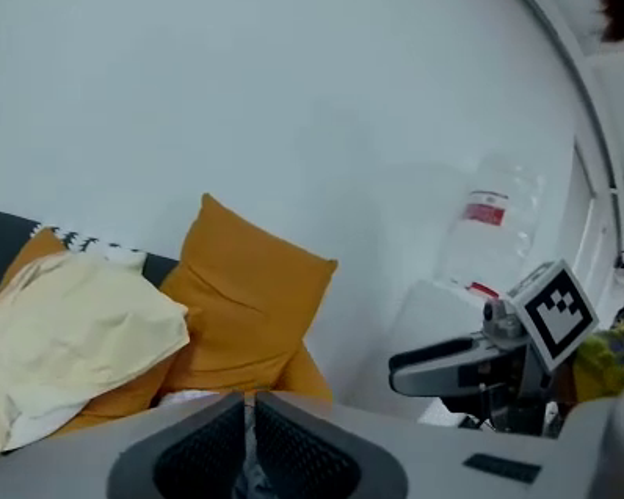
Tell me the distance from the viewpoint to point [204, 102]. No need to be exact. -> 0.55 m
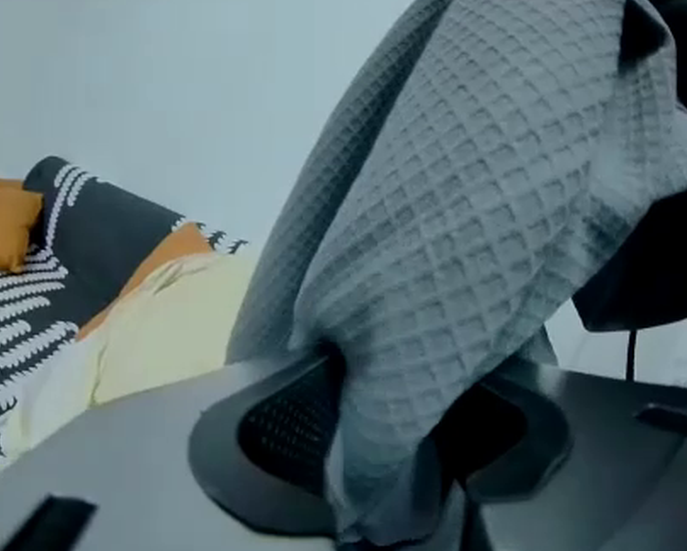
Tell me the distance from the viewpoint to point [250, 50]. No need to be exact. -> 0.53 m
